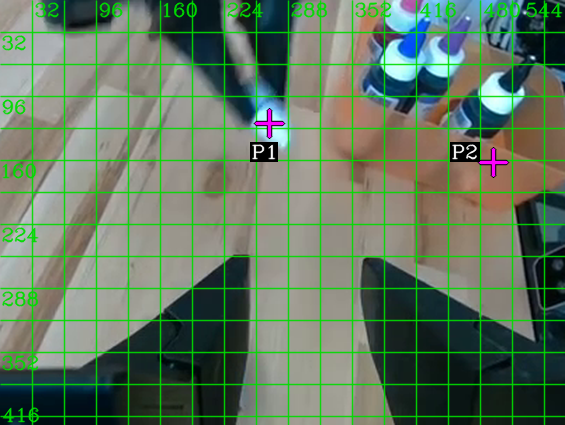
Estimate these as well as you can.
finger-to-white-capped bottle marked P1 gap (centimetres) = 16.1
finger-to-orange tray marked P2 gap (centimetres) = 28.0
